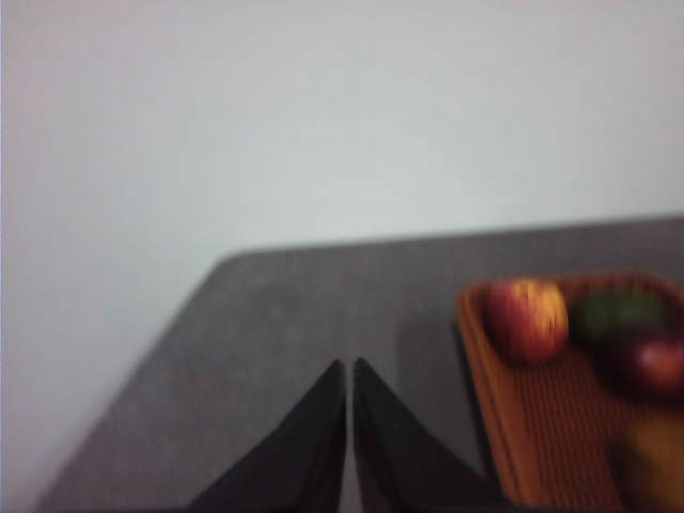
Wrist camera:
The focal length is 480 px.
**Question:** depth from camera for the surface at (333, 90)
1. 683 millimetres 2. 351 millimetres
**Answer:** 1

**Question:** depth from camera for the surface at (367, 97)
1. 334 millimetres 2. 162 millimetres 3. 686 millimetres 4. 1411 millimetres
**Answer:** 3

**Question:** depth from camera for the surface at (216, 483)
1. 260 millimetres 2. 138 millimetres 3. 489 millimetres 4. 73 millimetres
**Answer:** 4

